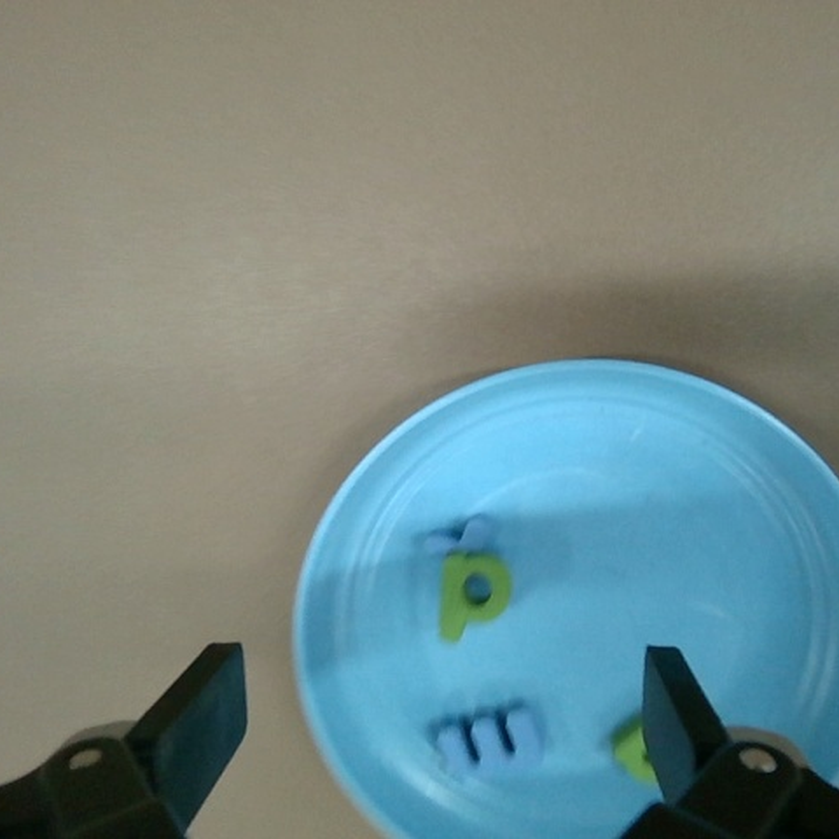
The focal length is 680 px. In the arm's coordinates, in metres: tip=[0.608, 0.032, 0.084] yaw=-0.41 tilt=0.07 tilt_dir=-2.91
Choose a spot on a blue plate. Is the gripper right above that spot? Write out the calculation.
Blue plate: at (708, 523)
Going straight down, the gripper lands at: (468, 580)
Error right in the image ≈ 0.085 m
Error up in the image ≈ 0.015 m
Image right, in the arm's axes = (cos(yaw), sin(yaw)) = (cos(-0.41), sin(-0.41)) = (0.917, -0.399)
Image up, in the arm's axes = (-sin(yaw), cos(yaw)) = (0.399, 0.917)
Move = error right × image right + error up × image up = 0.085 × (0.917, -0.399) + 0.015 × (0.399, 0.917) = (0.084, -0.020) m
New position = tip + move = (0.608, 0.032) + (0.084, -0.020) = (0.692, 0.012) m
Length of the move = √(0.084² + (-0.020)²) = 0.086 m
Lined up (within 0.02 m)? 0.086 ≥ 0.02, so no
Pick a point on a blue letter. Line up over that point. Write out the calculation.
Blue letter: at (485, 736)
Going straight down, the gripper lands at: (468, 580)
Error right in the image ≈ 0.004 m
Error up in the image ≈ -0.066 m
Image right, in the arm's axes = (cos(yaw), sin(yaw)) = (cos(-0.41), sin(-0.41)) = (0.917, -0.399)
Image up, in the arm's axes = (-sin(yaw), cos(yaw)) = (0.399, 0.917)
Move = error right × image right + error up × image up = 0.004 × (0.917, -0.399) + (-0.066) × (0.399, 0.917) = (-0.023, -0.062) m
New position = tip + move = (0.608, 0.032) + (-0.023, -0.062) = (0.585, -0.030) m
Length of the move = √((-0.023)² + (-0.062)²) = 0.066 m
Lined up already (within 0.02 m)? 0.066 ≥ 0.02, so no
